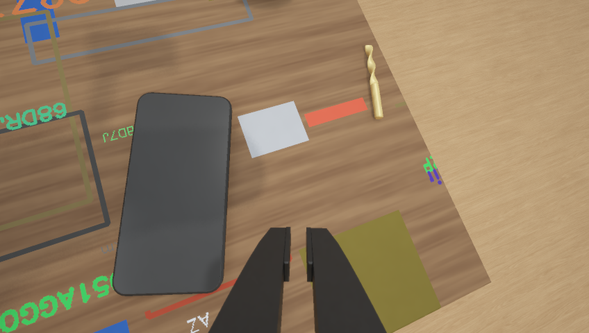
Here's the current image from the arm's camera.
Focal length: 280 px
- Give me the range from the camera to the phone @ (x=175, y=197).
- 205 millimetres
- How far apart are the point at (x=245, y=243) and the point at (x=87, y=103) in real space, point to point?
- 168 millimetres
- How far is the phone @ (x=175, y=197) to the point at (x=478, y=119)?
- 1439 millimetres
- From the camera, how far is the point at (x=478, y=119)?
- 1272 millimetres
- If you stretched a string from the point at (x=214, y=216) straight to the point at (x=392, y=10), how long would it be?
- 1504 millimetres
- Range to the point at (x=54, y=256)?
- 192 millimetres
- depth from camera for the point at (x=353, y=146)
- 244 millimetres
